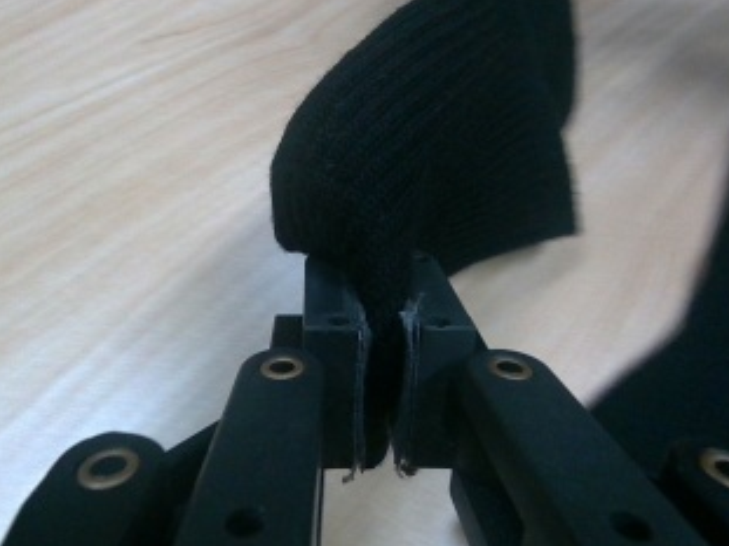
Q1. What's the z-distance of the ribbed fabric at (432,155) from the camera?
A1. Around 100 mm.

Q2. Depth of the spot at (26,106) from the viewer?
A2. Looks like 182 mm.

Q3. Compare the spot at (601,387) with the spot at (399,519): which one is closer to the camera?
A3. The nearer one is the spot at (399,519).

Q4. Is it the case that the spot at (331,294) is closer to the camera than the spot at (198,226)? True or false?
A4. True.

